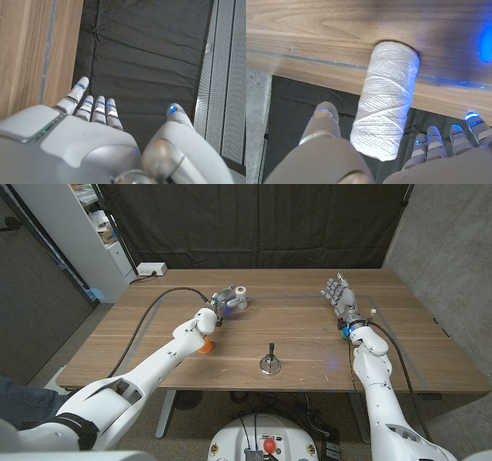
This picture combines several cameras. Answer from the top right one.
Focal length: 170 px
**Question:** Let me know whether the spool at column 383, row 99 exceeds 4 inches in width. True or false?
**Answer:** False.

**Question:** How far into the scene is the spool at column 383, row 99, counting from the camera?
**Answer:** 5.7 inches.

